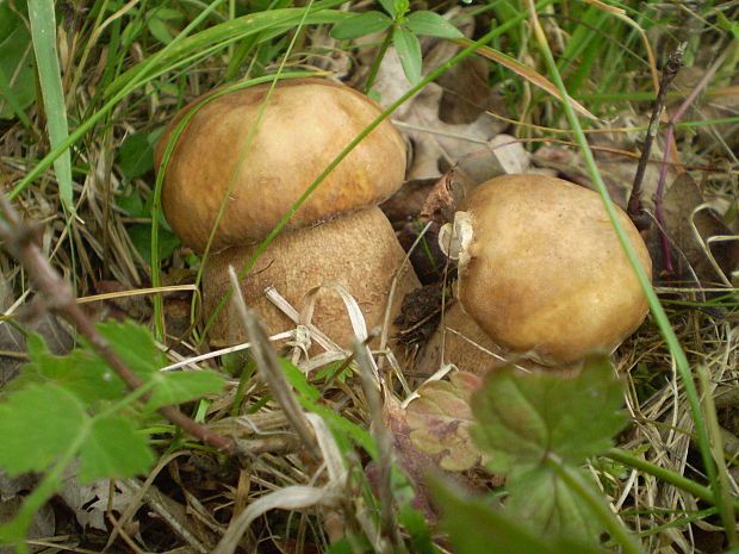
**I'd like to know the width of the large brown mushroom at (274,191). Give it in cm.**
Approx. 8.4 cm

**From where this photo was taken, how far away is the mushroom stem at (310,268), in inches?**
Approx. 12.9 in

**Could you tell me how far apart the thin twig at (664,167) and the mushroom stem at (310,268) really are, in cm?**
Approx. 14.9 cm

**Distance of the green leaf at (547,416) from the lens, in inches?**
Approx. 8.6 in

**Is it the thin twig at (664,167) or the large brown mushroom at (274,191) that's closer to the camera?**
The large brown mushroom

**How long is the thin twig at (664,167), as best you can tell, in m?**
Approx. 0.088 m

